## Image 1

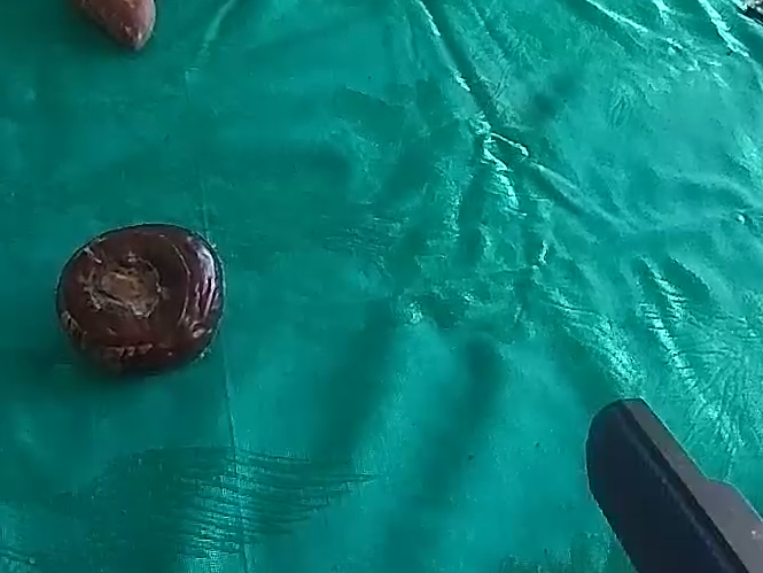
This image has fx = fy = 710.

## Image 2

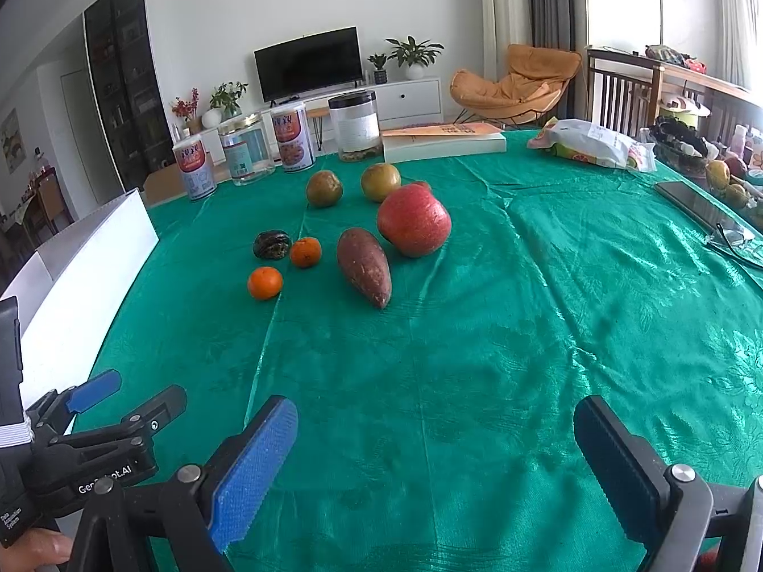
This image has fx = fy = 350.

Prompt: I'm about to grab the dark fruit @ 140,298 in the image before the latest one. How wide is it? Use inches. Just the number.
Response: 1.8

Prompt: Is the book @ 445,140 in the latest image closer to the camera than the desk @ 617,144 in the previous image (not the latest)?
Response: No

